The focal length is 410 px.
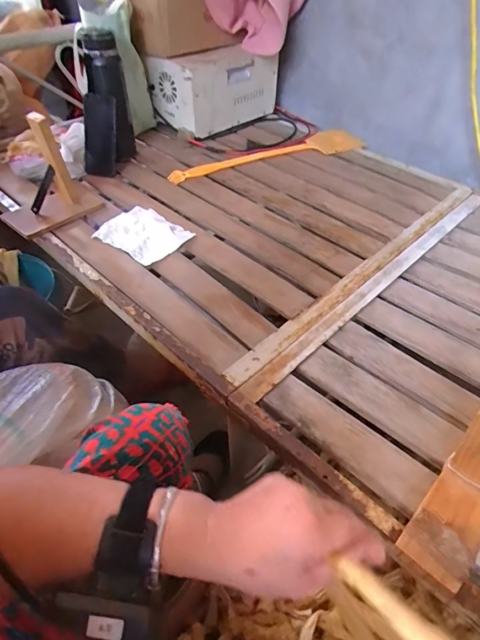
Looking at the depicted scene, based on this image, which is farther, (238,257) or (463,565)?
(238,257)

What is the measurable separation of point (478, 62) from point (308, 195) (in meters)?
0.40

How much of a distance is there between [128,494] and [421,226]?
74.7cm

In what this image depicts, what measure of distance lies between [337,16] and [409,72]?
23.6cm

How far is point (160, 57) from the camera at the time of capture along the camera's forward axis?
37.08 inches

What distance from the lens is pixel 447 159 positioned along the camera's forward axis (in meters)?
1.01

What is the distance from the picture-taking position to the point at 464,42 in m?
0.87

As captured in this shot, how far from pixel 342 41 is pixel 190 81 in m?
0.41

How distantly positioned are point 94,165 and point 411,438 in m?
0.92

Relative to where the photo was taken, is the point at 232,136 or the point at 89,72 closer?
the point at 89,72

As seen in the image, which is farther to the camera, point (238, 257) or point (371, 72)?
point (371, 72)

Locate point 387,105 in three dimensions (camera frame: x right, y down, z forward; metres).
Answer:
(0.368, -0.536, 1.021)

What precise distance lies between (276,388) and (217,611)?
0.29 metres

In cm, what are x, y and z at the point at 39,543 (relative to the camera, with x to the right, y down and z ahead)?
(-13.5, 15.0, 27.5)

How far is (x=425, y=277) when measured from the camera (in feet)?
2.34

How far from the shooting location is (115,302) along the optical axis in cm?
65.2

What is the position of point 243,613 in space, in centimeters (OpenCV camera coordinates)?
(0.4, 33.4, 46.7)

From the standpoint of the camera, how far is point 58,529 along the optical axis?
27.6 cm

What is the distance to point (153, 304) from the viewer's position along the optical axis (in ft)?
2.10

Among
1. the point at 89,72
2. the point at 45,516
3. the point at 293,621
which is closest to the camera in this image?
the point at 45,516

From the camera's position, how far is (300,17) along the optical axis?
1025 mm

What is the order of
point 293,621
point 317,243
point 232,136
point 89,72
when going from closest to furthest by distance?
point 293,621, point 317,243, point 89,72, point 232,136

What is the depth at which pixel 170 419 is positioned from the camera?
43.8 cm
